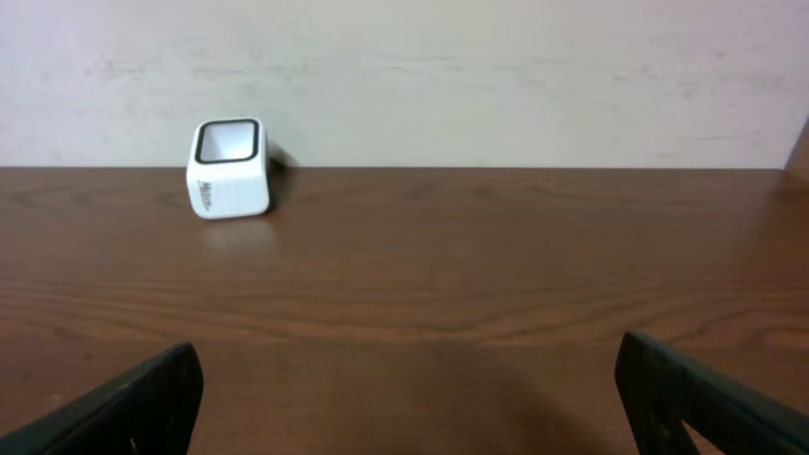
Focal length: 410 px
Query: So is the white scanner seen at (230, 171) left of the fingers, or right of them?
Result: Should be left.
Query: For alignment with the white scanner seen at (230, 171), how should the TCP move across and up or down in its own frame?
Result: Move 19.0 cm to the left and 6.1 cm down.
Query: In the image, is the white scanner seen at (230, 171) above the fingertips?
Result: Yes.
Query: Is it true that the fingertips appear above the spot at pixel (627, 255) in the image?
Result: No.
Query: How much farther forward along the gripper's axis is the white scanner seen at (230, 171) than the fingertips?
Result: About 36.2 cm.
